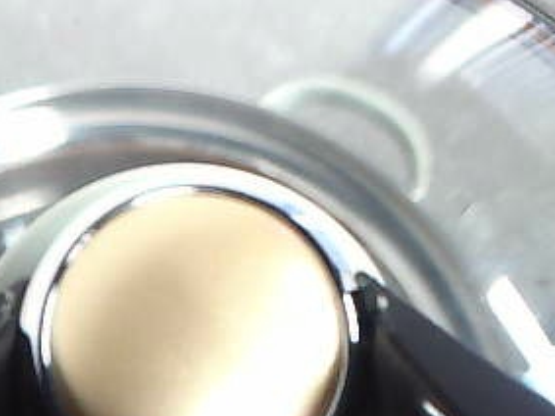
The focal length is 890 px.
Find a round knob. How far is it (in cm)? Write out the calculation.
Location: (199, 311)
Opposite edges: (51, 342), (346, 342)
Size in the image = 346 − 51 = 295 px
Real size ≈ 3.5 cm
Depth = focal length × real size ÷ size in the image = 890 × 3.5 ÷ 295 = 10.6 cm
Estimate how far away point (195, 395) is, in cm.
10.2
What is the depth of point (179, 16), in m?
0.517
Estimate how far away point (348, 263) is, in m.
0.113
